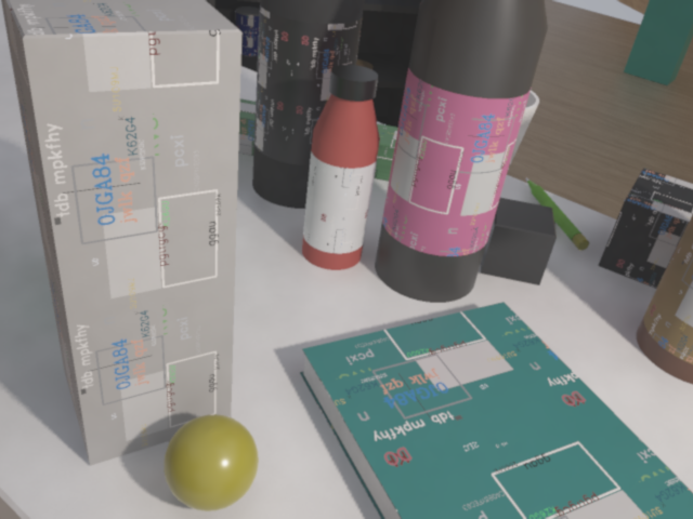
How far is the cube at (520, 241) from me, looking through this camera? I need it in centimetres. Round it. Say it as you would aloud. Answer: forty-eight centimetres
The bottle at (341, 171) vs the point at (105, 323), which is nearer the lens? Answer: the point at (105, 323)
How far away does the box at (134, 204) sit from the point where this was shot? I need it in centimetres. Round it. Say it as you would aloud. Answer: twenty-six centimetres
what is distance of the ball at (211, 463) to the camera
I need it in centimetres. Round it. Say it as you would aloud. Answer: twenty-nine centimetres
